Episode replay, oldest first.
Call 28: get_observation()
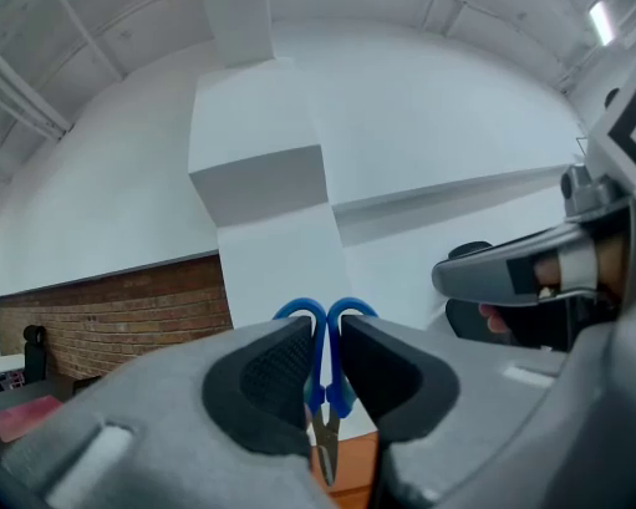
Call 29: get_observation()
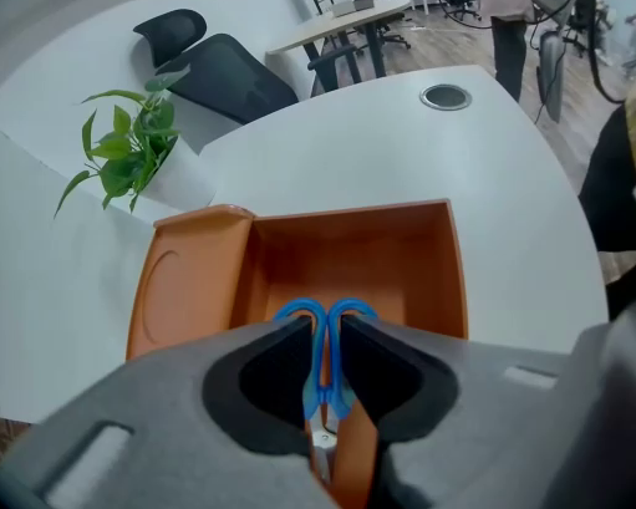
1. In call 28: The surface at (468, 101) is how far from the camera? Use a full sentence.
The estimated depth of the surface at (468, 101) from the camera is 74.1 cm.
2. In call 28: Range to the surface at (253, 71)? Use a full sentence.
The surface at (253, 71) is at a depth of 51.5 cm.
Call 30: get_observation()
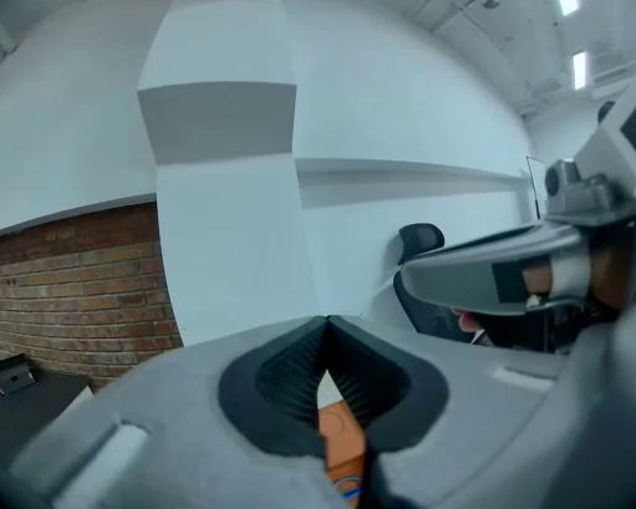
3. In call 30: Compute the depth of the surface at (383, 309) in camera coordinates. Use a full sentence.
The distance between the lens and the surface at (383, 309) is 91.8 cm.
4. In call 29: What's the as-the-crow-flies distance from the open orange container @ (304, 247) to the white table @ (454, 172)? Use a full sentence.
The open orange container @ (304, 247) and the white table @ (454, 172) are 15.2 cm apart.
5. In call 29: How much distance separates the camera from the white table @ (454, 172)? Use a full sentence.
Seen from the camera, the white table @ (454, 172) lies at a depth of 13.5 cm.
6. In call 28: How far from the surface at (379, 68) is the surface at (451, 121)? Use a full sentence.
The real-world distance between the surface at (451, 121) and the surface at (379, 68) is approximately 53.1 cm.
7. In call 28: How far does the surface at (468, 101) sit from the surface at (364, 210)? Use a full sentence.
Measured point to point, the surface at (364, 210) and the surface at (468, 101) are 106.2 cm apart.
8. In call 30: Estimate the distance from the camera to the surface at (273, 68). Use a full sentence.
The distance between the lens and the surface at (273, 68) is 34.6 cm.
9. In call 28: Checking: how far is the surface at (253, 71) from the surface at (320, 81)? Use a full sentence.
distance from the surface at (253, 71) to the surface at (320, 81) is roughly 36.9 cm
